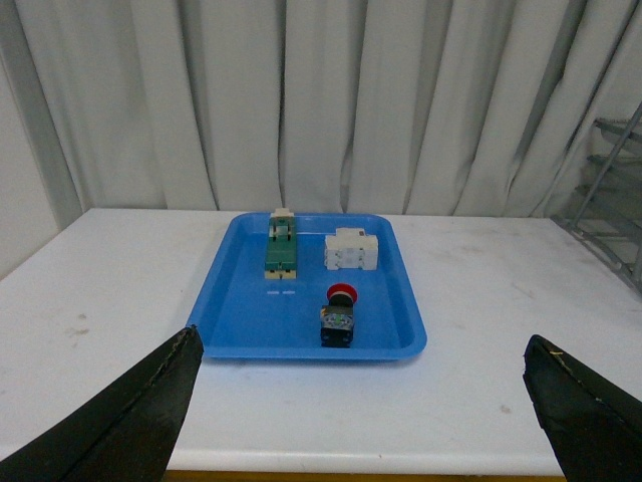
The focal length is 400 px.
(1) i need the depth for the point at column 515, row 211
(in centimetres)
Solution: approx. 74.0 centimetres
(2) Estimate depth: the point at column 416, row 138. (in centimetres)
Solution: approx. 66.7 centimetres
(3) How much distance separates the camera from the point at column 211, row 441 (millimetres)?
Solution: approx. 356 millimetres
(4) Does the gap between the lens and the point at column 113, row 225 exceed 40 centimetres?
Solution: yep
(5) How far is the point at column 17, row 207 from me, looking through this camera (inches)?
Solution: approx. 23.5 inches
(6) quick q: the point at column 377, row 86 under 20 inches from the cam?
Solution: nope
